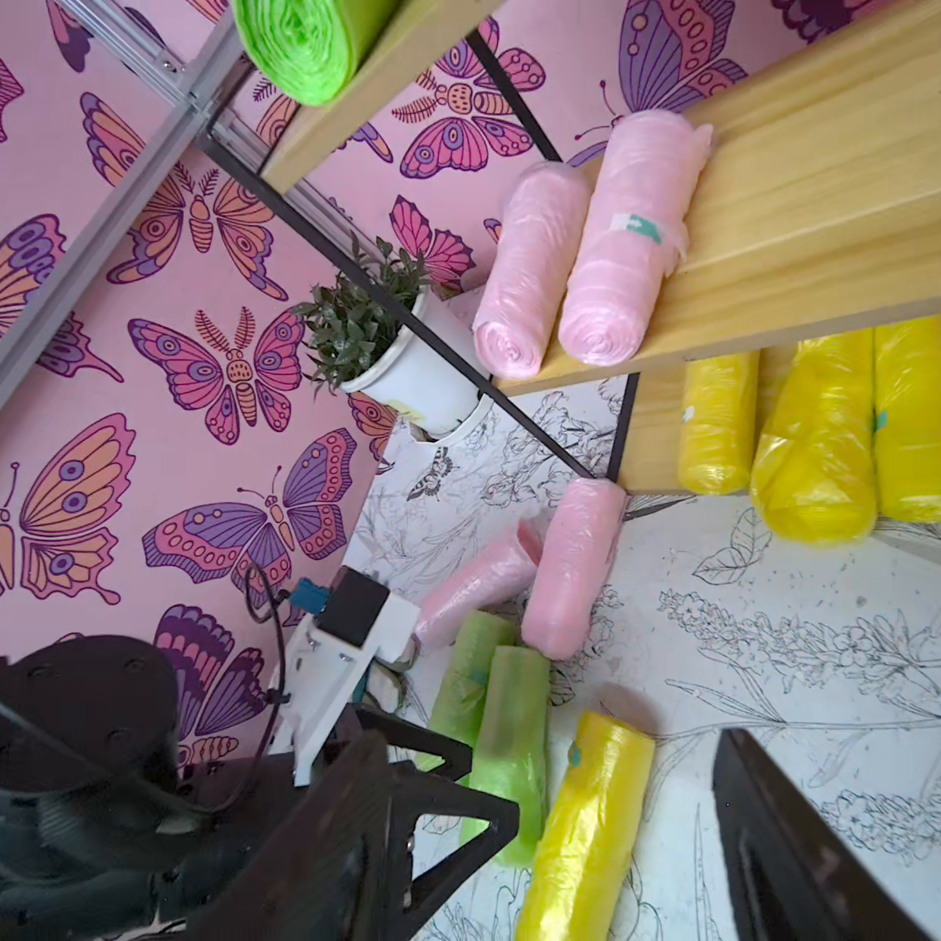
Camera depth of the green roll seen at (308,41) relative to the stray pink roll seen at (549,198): closer.
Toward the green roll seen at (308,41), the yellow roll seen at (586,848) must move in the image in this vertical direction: up.
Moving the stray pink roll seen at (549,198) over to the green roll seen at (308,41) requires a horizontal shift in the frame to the left.
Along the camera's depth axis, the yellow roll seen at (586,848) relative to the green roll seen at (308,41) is farther.
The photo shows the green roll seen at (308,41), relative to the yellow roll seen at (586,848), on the left.
